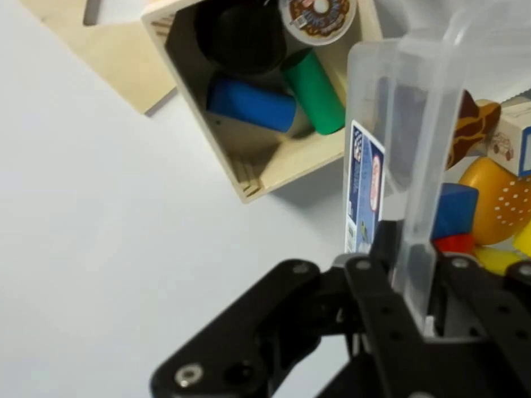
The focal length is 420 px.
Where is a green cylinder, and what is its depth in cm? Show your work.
Location: (307, 78)
Endpoints: (293, 54), (336, 131)
Size in pixels = √((336 − 293)² + (131 − 54)²) = 88 px
Actual size ≈ 6.6 cm
Depth = focal length × actual size ÷ size in pixels = 420 × 6.6 ÷ 88 = 31.5 cm
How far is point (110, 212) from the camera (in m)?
0.330
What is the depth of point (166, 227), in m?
0.351
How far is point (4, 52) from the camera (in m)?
0.262
